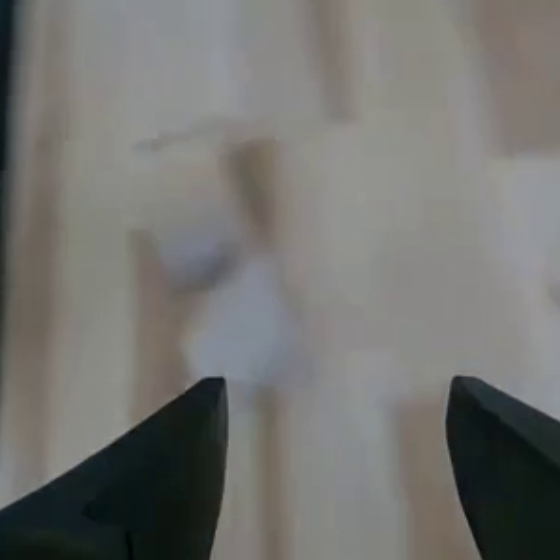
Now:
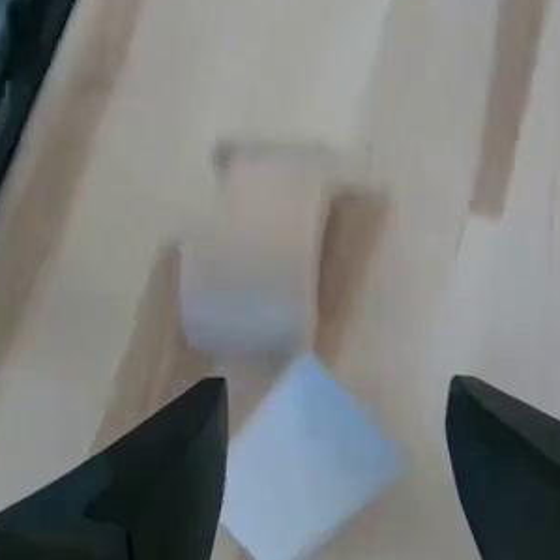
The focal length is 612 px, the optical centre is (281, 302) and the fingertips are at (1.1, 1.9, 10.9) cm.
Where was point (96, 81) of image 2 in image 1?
[52, 139]
